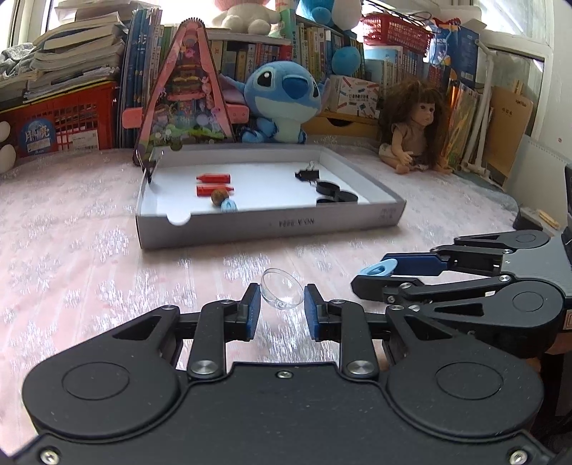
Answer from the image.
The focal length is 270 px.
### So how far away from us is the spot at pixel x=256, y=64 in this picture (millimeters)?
I'd estimate 505mm.

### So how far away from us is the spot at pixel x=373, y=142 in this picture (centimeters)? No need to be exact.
Roughly 64cm.

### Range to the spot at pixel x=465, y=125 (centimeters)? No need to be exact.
It's about 68cm away.

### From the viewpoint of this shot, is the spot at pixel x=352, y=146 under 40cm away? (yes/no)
no

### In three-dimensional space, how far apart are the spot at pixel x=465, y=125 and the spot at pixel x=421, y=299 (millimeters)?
Looks like 835mm.

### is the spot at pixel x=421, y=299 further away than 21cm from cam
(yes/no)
no

